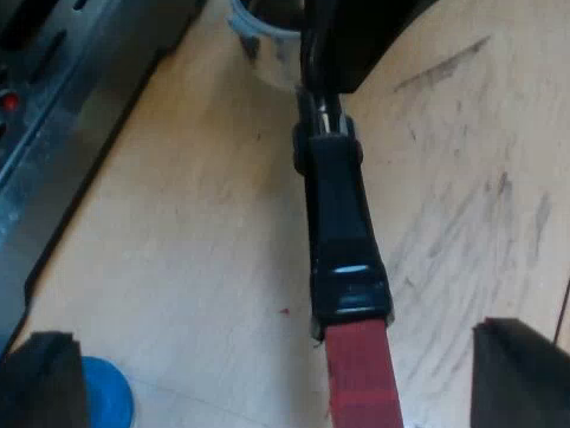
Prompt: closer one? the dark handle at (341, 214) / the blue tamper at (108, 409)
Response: dark handle

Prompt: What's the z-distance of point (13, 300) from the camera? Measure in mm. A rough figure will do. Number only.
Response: 329

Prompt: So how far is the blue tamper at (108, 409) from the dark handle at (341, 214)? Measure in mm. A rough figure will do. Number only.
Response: 149

